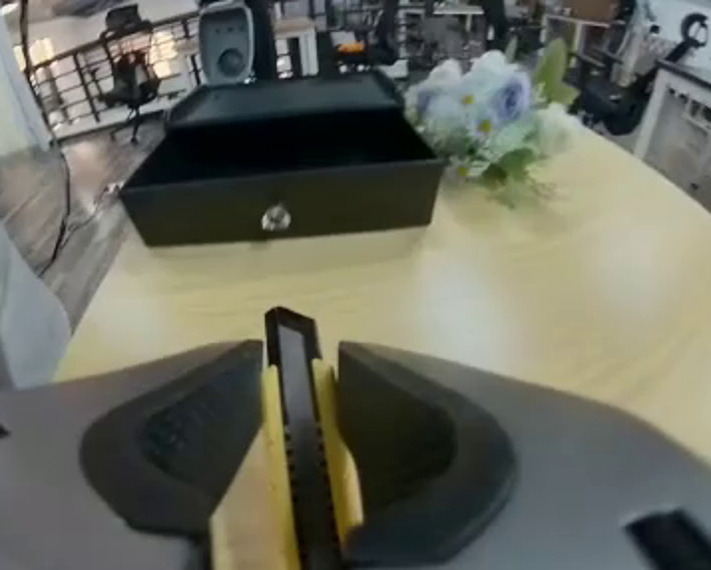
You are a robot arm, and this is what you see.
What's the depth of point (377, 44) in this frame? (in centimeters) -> 193.2 centimeters
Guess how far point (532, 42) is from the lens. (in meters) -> 2.335 meters
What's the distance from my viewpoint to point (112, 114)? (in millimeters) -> 2334 millimeters
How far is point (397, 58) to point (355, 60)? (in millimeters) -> 360 millimeters
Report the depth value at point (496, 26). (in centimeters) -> 219.7 centimeters
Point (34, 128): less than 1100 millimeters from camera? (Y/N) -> N
